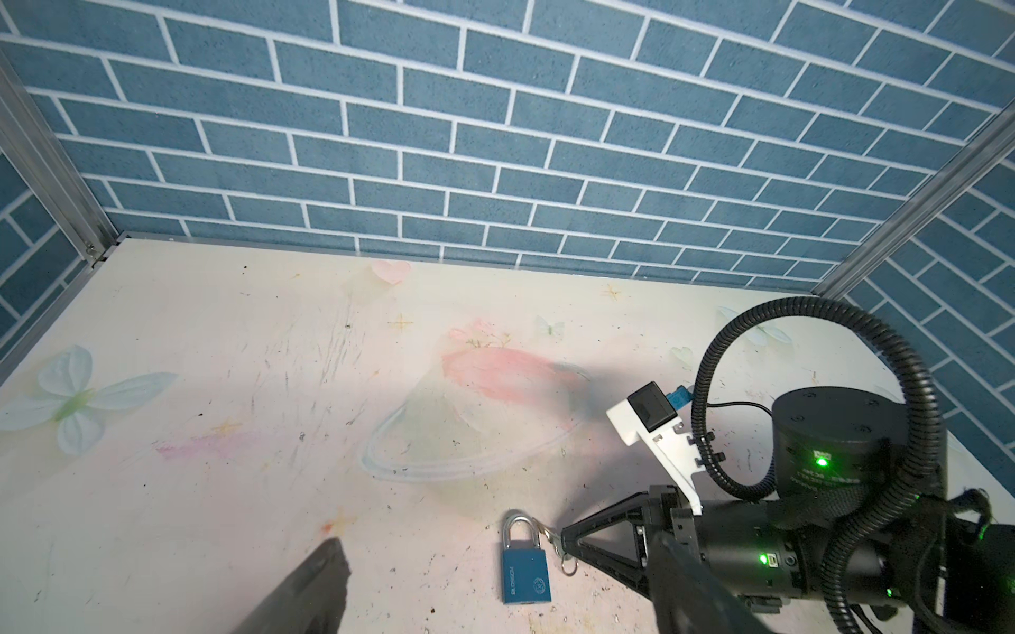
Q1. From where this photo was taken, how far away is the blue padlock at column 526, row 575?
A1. 28.3 cm

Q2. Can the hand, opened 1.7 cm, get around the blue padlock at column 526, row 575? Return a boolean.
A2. false

